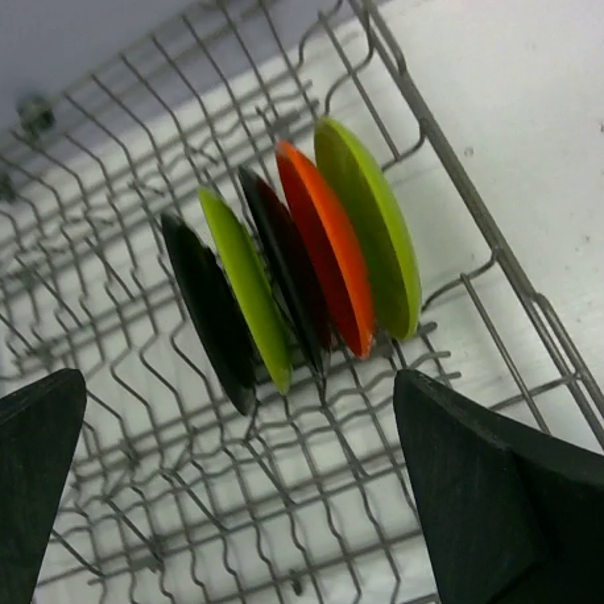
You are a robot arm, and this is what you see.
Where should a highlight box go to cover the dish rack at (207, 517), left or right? Left.
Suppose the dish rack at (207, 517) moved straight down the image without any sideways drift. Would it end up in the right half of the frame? No.
